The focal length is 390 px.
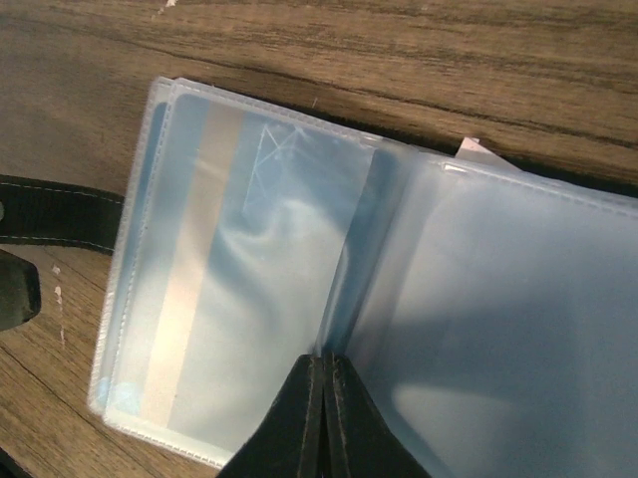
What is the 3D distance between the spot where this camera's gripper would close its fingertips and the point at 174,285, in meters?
0.046

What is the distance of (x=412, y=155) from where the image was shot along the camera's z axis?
0.275 ft

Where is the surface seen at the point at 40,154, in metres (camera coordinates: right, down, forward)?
(-0.112, -0.034, 0.155)

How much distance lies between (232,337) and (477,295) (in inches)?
2.35

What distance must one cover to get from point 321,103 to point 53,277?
0.422 ft

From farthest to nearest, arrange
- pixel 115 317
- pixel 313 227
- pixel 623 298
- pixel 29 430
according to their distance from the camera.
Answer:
pixel 29 430 → pixel 115 317 → pixel 313 227 → pixel 623 298

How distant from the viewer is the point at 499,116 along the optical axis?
0.276ft

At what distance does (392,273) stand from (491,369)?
0.094 feet

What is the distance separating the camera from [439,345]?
0.277 feet

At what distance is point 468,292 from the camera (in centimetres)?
8.1

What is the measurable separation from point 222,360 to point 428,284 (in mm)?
56

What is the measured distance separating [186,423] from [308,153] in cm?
8.0

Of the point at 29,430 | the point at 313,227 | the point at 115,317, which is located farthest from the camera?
the point at 29,430

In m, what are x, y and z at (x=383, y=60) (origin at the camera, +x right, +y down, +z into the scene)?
(0.016, -0.044, 0.095)

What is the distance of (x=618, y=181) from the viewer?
7.6 centimetres

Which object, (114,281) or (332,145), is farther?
(114,281)

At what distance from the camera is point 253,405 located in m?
0.100

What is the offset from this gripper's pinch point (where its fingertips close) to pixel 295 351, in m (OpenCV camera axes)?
(-0.007, -0.007, 0.000)

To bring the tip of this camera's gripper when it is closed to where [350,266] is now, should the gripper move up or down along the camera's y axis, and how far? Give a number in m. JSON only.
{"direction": "up", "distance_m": 0.028}

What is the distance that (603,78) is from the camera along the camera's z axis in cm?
7.6

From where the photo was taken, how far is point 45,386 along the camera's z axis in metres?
0.157

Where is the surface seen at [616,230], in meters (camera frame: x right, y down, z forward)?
(0.055, -0.002, 0.071)

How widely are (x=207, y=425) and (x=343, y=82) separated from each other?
9.8cm

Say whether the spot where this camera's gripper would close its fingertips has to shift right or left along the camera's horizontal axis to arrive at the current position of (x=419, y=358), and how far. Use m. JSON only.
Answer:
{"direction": "right", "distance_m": 0.021}

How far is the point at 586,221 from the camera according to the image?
0.238 ft

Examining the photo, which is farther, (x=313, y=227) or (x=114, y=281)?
(x=114, y=281)

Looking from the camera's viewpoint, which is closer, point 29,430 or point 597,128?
point 597,128
